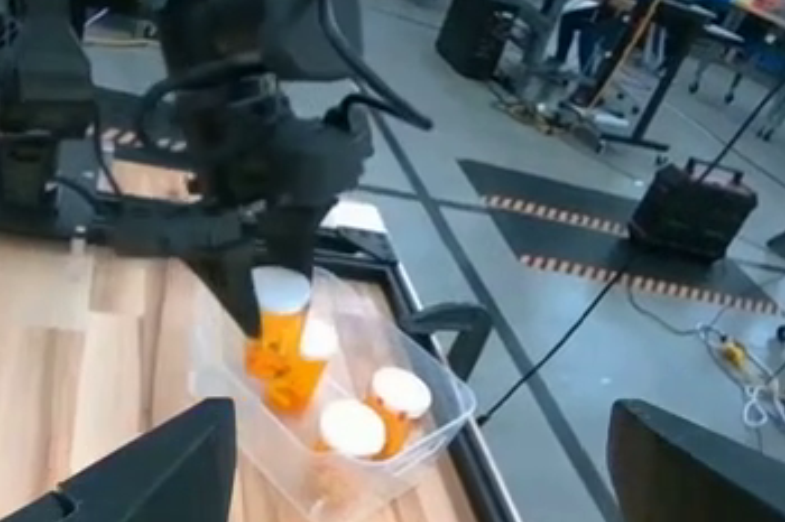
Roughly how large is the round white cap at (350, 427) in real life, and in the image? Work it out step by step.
Actual size ~ 4.6 cm
Endpoints: (319, 427), (384, 427)
Size in the image = 384 - 319 = 65 px
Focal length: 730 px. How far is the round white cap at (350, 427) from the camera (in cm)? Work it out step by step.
Distance = focal length * actual size / size in the image = 730 * 4.6 / 65 = 51.7 cm
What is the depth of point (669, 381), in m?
2.499
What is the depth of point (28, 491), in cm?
45.4
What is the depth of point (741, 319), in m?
3.091
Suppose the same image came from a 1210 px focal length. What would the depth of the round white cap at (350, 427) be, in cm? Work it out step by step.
Distance = focal length * actual size / size in the image = 1210 * 4.6 / 65 = 85.6 cm
